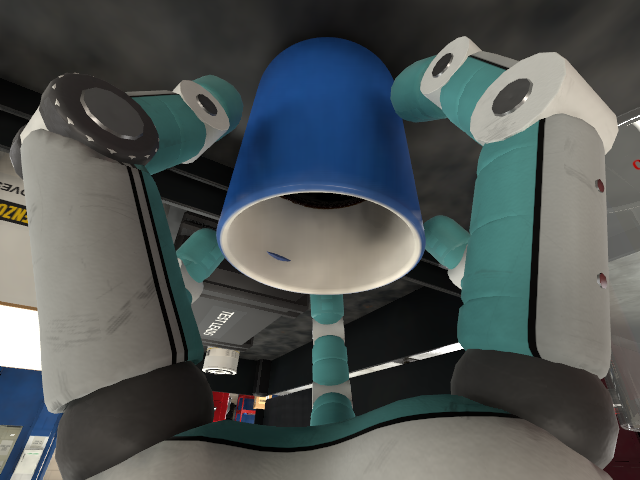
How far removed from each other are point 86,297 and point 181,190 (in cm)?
17.3

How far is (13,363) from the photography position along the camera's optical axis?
30.9cm

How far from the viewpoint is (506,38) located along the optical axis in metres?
0.15

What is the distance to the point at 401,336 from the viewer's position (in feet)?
1.67

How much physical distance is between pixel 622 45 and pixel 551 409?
0.19 metres

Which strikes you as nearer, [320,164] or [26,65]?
[320,164]

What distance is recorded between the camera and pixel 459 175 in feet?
0.72

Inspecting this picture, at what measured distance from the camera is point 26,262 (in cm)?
18.4

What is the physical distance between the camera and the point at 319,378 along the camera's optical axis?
151 millimetres

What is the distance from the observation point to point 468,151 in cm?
20.1

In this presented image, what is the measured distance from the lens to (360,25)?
5.67 inches

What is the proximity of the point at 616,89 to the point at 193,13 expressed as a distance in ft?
0.69

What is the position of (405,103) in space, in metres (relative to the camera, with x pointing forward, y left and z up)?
(0.102, -0.027, 0.043)

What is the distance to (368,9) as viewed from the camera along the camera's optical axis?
5.46 inches

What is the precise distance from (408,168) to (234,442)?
106 mm

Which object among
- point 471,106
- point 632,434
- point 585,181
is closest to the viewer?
point 585,181

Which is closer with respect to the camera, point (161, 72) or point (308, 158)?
point (308, 158)

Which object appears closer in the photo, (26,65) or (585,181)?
(585,181)

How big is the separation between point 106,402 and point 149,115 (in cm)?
5.3

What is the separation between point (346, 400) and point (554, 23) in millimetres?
188

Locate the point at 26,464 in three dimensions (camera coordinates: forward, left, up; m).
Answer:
(5.599, 5.113, -3.911)

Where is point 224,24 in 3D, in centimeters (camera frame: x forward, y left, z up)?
(14.6, 4.3, 9.8)

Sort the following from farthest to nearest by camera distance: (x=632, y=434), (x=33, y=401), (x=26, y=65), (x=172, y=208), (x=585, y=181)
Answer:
1. (x=33, y=401)
2. (x=632, y=434)
3. (x=172, y=208)
4. (x=26, y=65)
5. (x=585, y=181)
